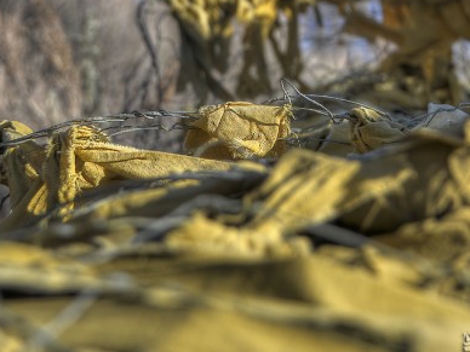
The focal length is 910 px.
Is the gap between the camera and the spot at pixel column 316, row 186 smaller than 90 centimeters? yep
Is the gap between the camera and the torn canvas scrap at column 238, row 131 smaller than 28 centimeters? nope
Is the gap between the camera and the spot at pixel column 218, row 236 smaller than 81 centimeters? yep
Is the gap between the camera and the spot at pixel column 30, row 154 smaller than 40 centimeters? nope
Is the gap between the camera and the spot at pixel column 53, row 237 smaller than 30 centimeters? nope
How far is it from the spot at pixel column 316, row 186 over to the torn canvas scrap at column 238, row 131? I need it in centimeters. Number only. 20.5
